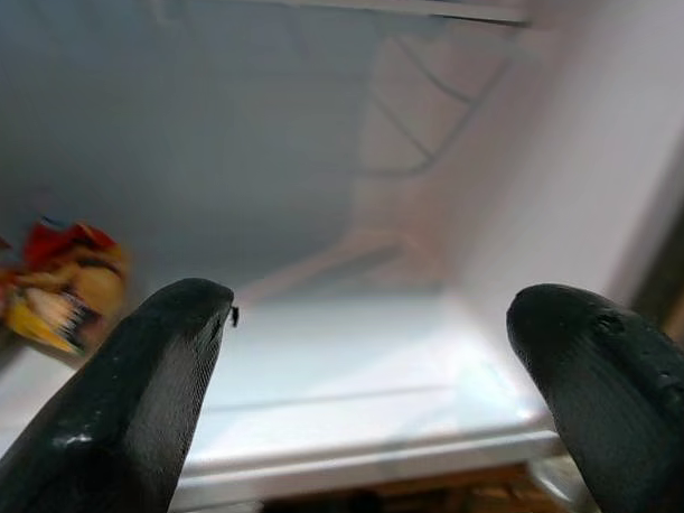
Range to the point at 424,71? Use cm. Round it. Approx. 32cm.
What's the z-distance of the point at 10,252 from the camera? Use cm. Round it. Approx. 27cm.
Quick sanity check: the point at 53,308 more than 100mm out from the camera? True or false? True.
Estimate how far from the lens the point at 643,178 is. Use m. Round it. Approx. 0.17m.
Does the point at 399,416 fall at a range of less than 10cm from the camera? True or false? False.
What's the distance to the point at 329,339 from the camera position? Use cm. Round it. Approx. 28cm.
